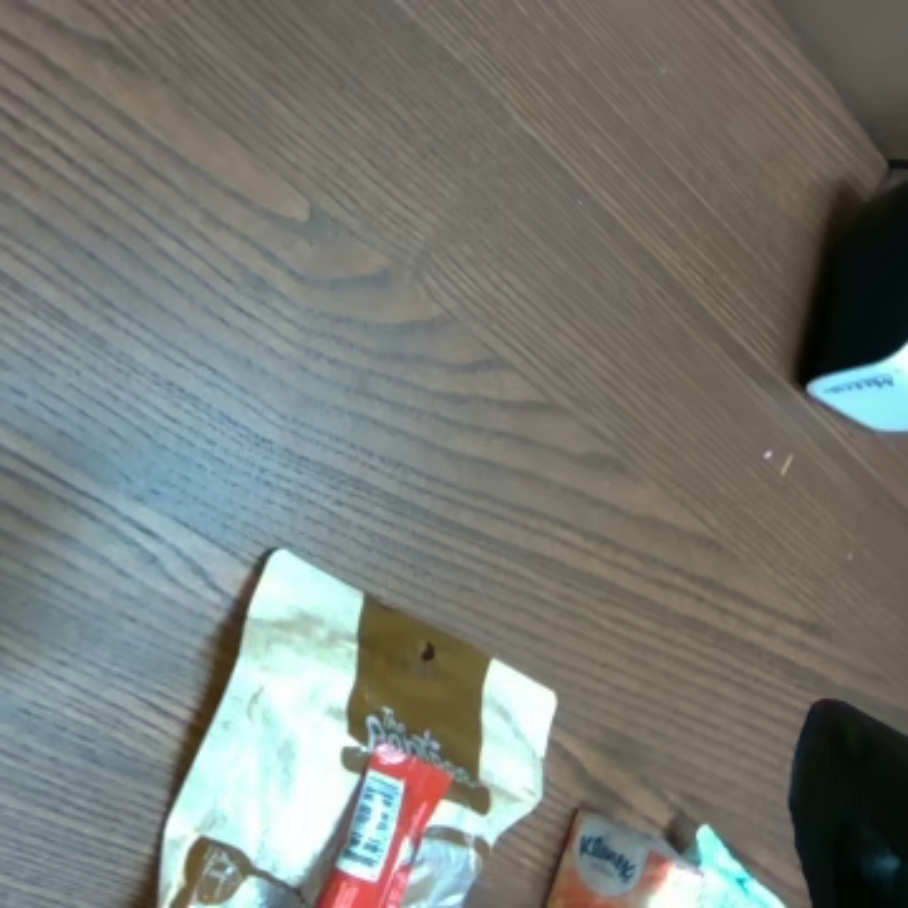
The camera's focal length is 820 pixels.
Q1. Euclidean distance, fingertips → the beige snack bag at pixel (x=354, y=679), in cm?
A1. 19.5 centimeters

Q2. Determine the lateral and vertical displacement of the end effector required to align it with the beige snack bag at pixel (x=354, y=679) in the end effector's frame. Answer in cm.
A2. 0.1 centimeters right / 12.4 centimeters down

